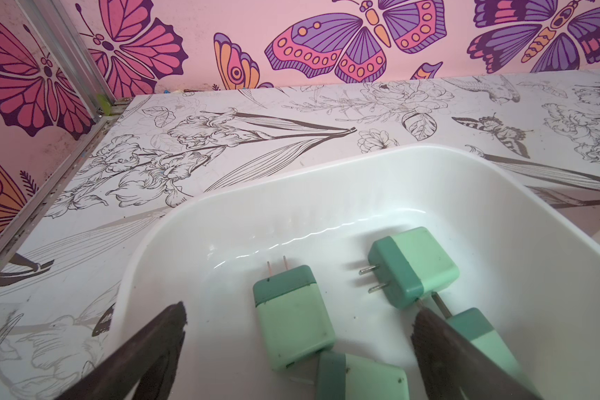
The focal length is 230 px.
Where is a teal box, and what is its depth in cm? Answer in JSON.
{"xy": [295, 325], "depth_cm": 13.9}
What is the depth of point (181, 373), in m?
0.142
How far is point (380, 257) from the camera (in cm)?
17.0
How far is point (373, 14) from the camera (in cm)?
37.1
